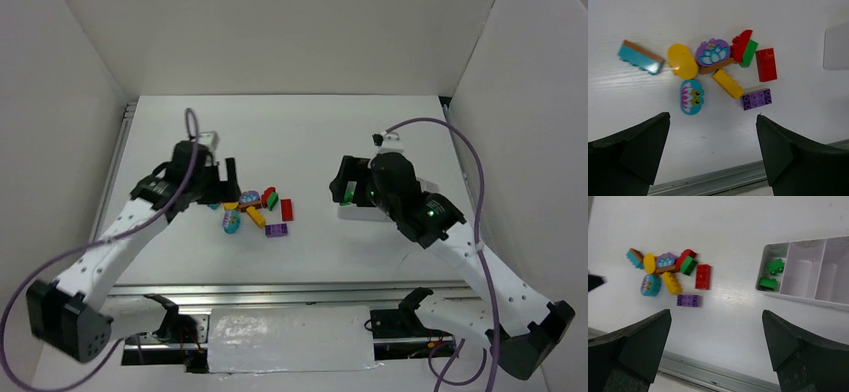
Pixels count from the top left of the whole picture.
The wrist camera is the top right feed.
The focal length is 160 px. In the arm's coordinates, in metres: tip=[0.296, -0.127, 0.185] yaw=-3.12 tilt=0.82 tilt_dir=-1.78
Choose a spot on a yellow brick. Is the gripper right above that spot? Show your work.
Yellow brick: pixel (727, 83)
Spot straight below the gripper: (696, 101)
Offset right in the picture ≈ 0.057 m
Offset up in the picture ≈ 0.032 m
Picture right, in the arm's axes = (cos(yaw), sin(yaw)) = (cos(-3.12), sin(-3.12)) = (-1.000, -0.022)
Picture up, in the arm's axes = (-sin(yaw), cos(yaw)) = (0.022, -1.000)
Move = offset right · picture right + offset up · picture up = 0.057 · (-1.000, -0.022) + 0.032 · (0.022, -1.000) = (-0.056, -0.033) m
New position = tip + move = (0.296, -0.127) + (-0.056, -0.033) = (0.240, -0.160) m
Distance to move = √((-0.056)² + (-0.033)²) = 0.065 m
Lined up (within 0.02 m)? 0.065 ≥ 0.02, so no
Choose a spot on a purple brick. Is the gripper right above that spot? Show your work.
Purple brick: pixel (757, 99)
Spot straight below the gripper: (696, 101)
Offset right in the picture ≈ 0.122 m
Offset up in the picture ≈ 0.000 m
Picture right, in the arm's axes = (cos(yaw), sin(yaw)) = (cos(-3.12), sin(-3.12)) = (-1.000, -0.022)
Picture up, in the arm's axes = (-sin(yaw), cos(yaw)) = (0.022, -1.000)
Move = offset right · picture right + offset up · picture up = 0.122 · (-1.000, -0.022) + 0.000 · (0.022, -1.000) = (-0.122, -0.003) m
New position = tip + move = (0.296, -0.127) + (-0.122, -0.003) = (0.174, -0.130) m
Distance to move = √((-0.122)² + (-0.003)²) = 0.122 m
Lined up (within 0.02 m)? 0.122 ≥ 0.02, so no
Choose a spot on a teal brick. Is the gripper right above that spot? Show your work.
Teal brick: pixel (641, 57)
Spot straight below the gripper: (696, 101)
Offset right in the picture ≈ -0.088 m
Offset up in the picture ≈ 0.072 m
Picture right, in the arm's axes = (cos(yaw), sin(yaw)) = (cos(-3.12), sin(-3.12)) = (-1.000, -0.022)
Picture up, in the arm's axes = (-sin(yaw), cos(yaw)) = (0.022, -1.000)
Move = offset right · picture right + offset up · picture up = -0.088 · (-1.000, -0.022) + 0.072 · (0.022, -1.000) = (0.090, -0.070) m
New position = tip + move = (0.296, -0.127) + (0.090, -0.070) = (0.386, -0.197) m
Distance to move = √(0.090² + (-0.070)²) = 0.114 m
Lined up (within 0.02 m)? 0.114 ≥ 0.02, so no
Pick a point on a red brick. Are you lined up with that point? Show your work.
Red brick: pixel (766, 64)
Spot straight below the gripper: (696, 101)
Offset right in the picture ≈ 0.139 m
Offset up in the picture ≈ 0.070 m
Picture right, in the arm's axes = (cos(yaw), sin(yaw)) = (cos(-3.12), sin(-3.12)) = (-1.000, -0.022)
Picture up, in the arm's axes = (-sin(yaw), cos(yaw)) = (0.022, -1.000)
Move = offset right · picture right + offset up · picture up = 0.139 · (-1.000, -0.022) + 0.070 · (0.022, -1.000) = (-0.137, -0.073) m
New position = tip + move = (0.296, -0.127) + (-0.137, -0.073) = (0.159, -0.200) m
Distance to move = √((-0.137)² + (-0.073)²) = 0.155 m
Lined up (within 0.02 m)? 0.155 ≥ 0.02, so no
